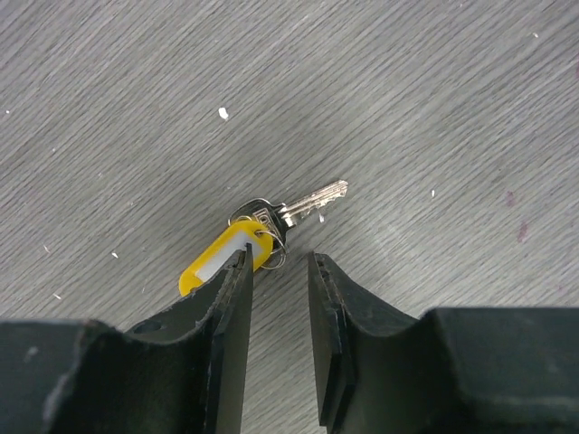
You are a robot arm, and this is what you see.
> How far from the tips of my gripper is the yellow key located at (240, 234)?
0.8 in
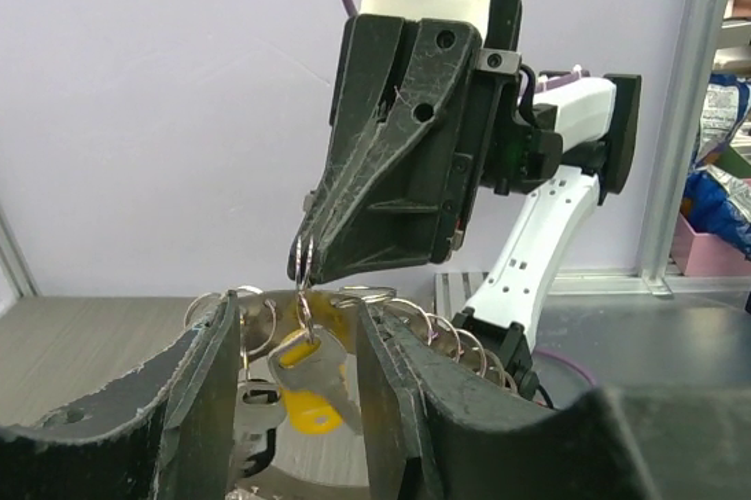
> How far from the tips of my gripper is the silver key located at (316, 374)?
1.3 in
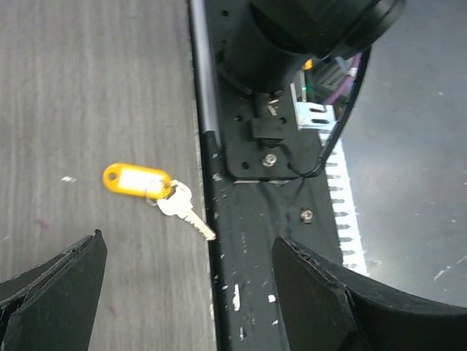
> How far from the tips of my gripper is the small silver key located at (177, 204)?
3.7 in
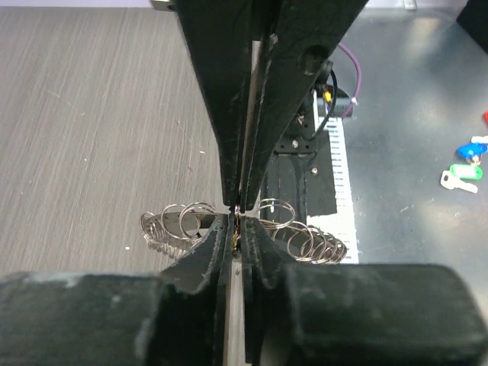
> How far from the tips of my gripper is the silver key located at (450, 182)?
17.3 in
